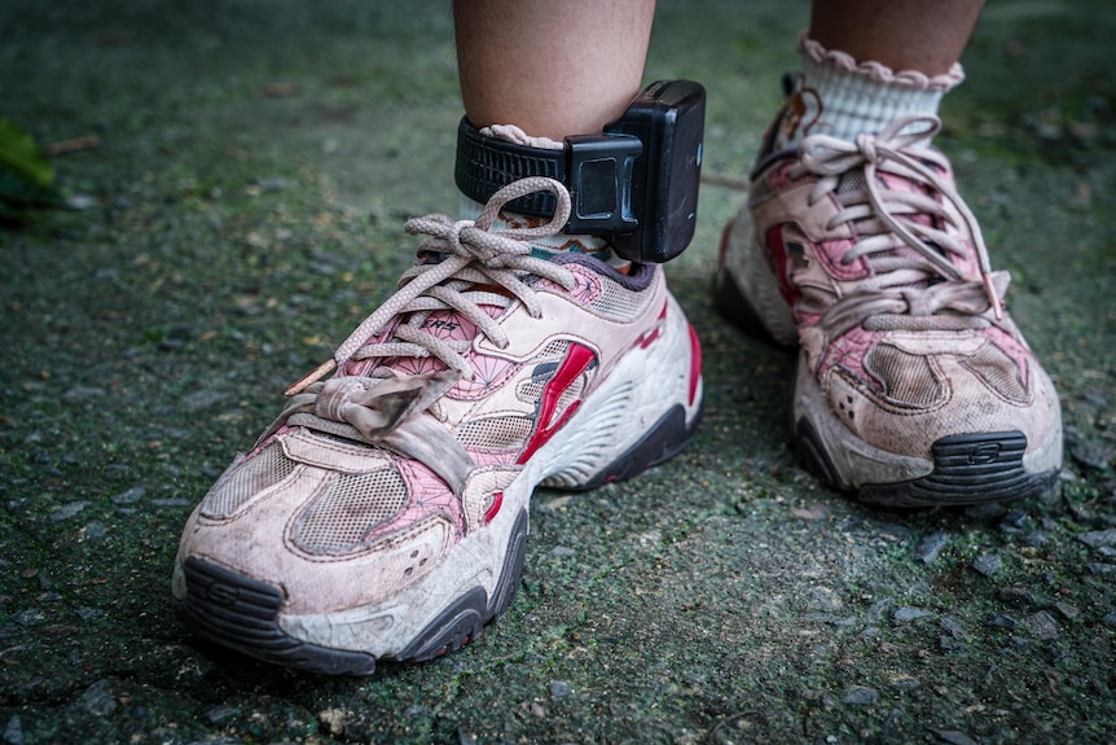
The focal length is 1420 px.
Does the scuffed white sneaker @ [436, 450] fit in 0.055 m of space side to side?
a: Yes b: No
b
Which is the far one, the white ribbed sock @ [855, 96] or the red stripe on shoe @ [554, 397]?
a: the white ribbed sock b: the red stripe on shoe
a
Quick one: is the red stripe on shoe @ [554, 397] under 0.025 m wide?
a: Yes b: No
a
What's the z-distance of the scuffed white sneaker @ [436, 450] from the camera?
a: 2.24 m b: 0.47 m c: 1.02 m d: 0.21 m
b
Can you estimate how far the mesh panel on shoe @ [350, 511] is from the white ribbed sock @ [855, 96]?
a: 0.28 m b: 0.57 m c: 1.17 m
a
